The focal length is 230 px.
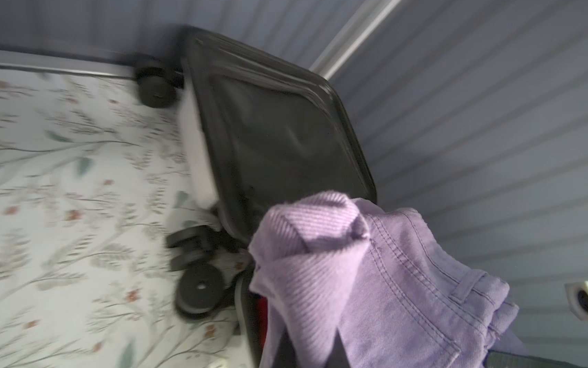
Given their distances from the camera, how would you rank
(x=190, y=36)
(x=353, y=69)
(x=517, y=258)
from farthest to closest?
(x=353, y=69), (x=517, y=258), (x=190, y=36)

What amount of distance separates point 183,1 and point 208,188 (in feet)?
0.917

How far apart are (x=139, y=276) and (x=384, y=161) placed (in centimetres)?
54.5

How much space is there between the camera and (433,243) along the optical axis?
10.70 inches

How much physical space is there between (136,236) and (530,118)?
652 mm

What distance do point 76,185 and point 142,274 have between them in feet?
0.425

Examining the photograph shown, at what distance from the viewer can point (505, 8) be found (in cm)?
38.2

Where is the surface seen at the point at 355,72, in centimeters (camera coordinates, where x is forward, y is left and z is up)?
(60.8, -16.5, 27.6)

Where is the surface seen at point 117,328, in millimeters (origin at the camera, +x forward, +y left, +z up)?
(275, 200, -154)

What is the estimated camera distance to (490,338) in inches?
7.93

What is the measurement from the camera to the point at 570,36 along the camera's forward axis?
33.6 cm

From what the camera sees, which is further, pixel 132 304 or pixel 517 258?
pixel 517 258

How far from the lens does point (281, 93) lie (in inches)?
19.32

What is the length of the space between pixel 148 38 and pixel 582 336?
90.1 centimetres

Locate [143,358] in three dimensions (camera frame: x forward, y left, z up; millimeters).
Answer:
(278, 173, -189)

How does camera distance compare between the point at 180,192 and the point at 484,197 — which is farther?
the point at 484,197

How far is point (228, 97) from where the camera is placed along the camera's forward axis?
390 mm

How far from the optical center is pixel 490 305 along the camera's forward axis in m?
0.207

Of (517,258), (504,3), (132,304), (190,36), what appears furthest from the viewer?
(517,258)

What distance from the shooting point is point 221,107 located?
0.366 m

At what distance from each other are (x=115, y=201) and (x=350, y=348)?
32.8 centimetres

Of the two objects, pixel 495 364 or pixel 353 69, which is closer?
pixel 495 364

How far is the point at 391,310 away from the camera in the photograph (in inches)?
8.74
